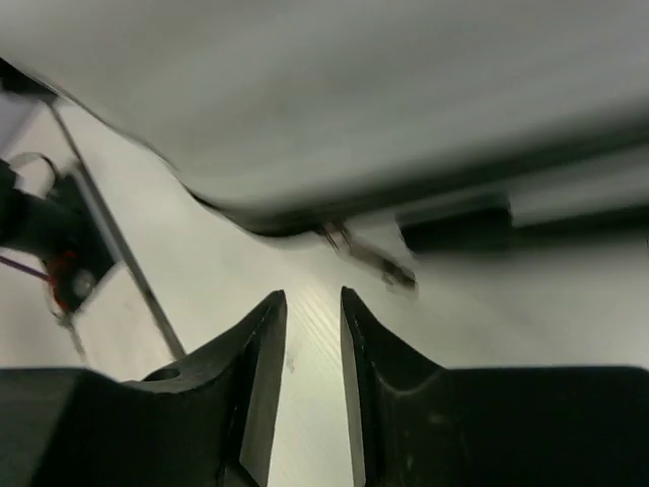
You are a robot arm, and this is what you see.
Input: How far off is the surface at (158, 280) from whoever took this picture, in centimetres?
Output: From the viewpoint of this photo, the surface at (158, 280) is 36.6 centimeters away.
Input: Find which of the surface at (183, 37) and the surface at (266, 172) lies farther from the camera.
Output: Between the surface at (183, 37) and the surface at (266, 172), the greater distance from the camera belongs to the surface at (266, 172).
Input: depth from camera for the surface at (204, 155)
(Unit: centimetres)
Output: As far as I can tell, the surface at (204, 155) is 15.6 centimeters from the camera.
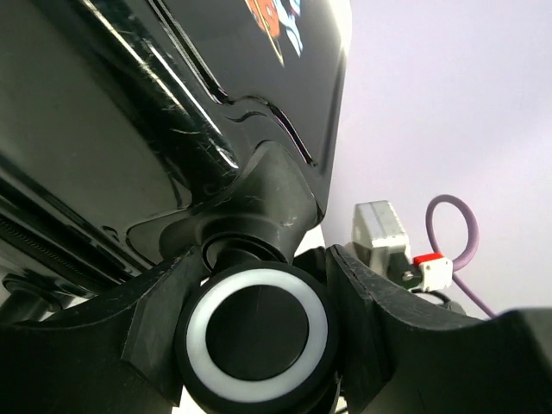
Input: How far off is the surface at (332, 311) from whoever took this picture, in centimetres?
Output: From the viewpoint of this photo, the surface at (332, 311) is 11.1 centimeters away.
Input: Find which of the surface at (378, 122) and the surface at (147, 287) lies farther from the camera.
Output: Between the surface at (378, 122) and the surface at (147, 287), the greater distance from the camera belongs to the surface at (378, 122).
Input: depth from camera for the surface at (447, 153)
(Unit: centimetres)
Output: As far as I can tell, the surface at (447, 153) is 70.1 centimeters from the camera.
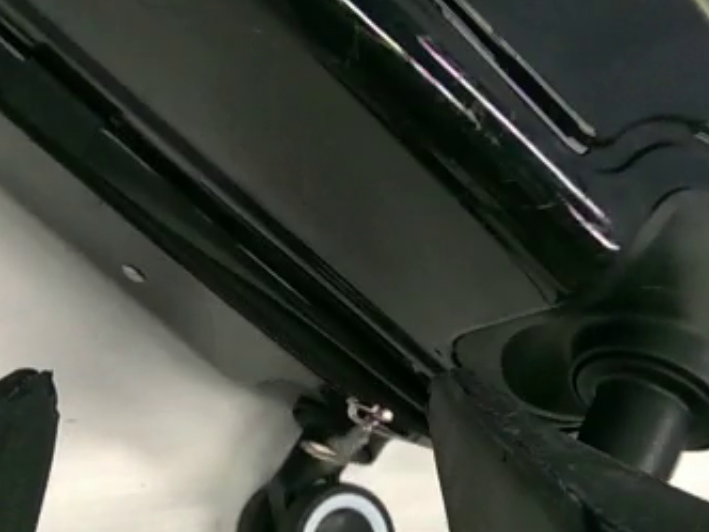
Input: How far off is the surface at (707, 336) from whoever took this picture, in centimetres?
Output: From the viewpoint of this photo, the surface at (707, 336) is 21.1 centimeters away.
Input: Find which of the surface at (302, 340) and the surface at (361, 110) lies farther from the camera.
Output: Between the surface at (302, 340) and the surface at (361, 110), the greater distance from the camera belongs to the surface at (302, 340).
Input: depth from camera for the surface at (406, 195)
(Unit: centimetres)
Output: As far as I can tell, the surface at (406, 195) is 20.3 centimeters from the camera.
